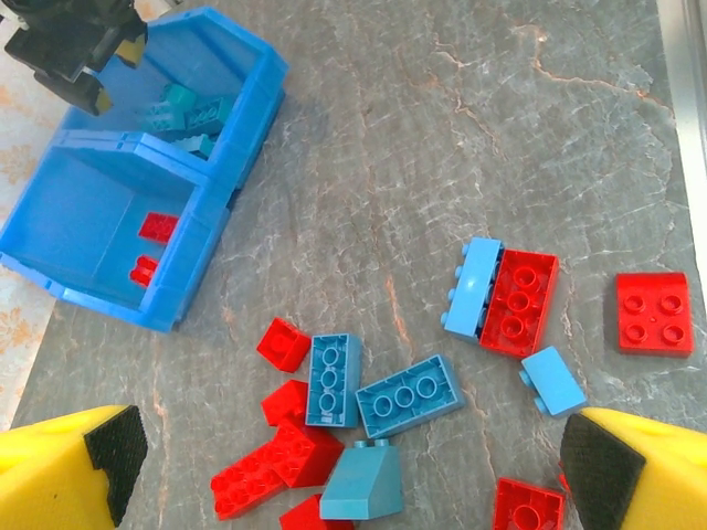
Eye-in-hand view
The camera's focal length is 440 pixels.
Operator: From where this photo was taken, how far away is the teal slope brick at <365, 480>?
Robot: 25.3 centimeters
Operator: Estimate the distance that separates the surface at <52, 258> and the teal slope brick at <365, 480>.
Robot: 47.2 centimeters
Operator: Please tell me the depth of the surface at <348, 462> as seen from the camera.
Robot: 27.5 centimeters
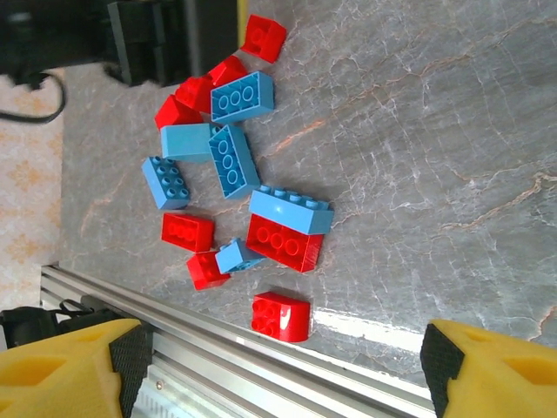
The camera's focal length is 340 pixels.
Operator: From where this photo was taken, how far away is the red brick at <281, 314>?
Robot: 28.1 centimeters
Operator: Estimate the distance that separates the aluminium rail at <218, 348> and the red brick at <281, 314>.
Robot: 12.0 centimeters
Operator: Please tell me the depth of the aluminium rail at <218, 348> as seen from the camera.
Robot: 35.9 centimeters
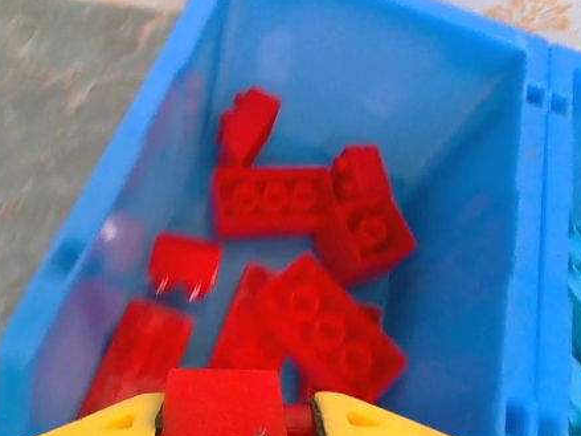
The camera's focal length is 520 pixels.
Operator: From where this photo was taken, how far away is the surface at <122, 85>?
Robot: 31.5 centimeters
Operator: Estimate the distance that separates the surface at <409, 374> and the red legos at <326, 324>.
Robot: 4.1 centimeters
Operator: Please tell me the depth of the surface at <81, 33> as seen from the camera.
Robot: 32.6 centimeters
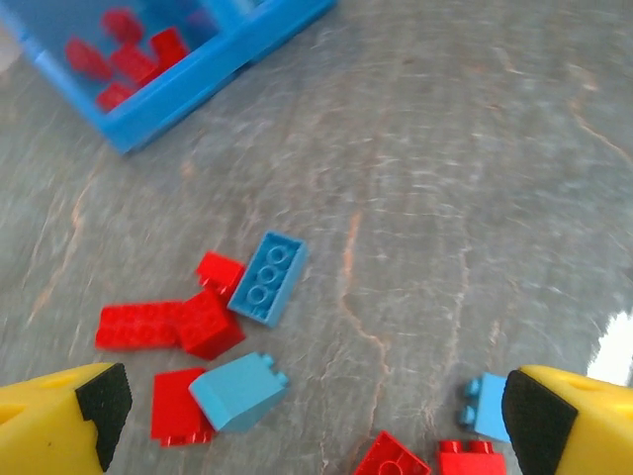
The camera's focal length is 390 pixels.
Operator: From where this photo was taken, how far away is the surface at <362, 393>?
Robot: 25.1 centimeters
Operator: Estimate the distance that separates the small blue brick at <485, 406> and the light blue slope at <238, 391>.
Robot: 13.7 centimeters
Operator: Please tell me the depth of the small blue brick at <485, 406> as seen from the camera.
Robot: 20.8 centimeters
